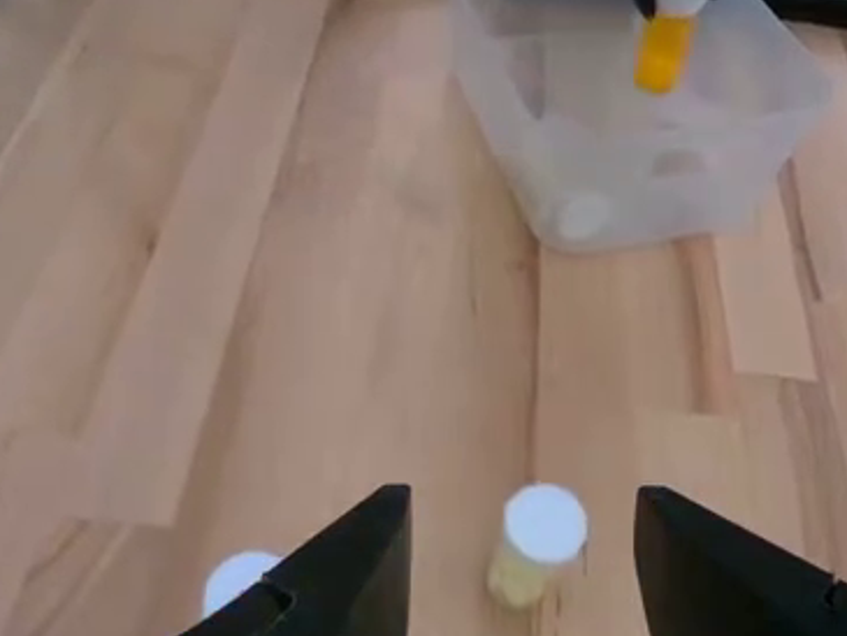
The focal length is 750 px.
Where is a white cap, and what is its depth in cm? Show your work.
Pixel: (546, 528)
Edges: (545, 483), (545, 565)
Span in pixels = 565 - 483 = 82 px
True span: about 2.6 cm
Distance = focal length * true span / span in pixels = 750 * 2.6 / 82 = 23.8 cm
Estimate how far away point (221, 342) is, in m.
0.331
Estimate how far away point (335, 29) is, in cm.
46.1
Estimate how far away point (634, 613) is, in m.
0.285
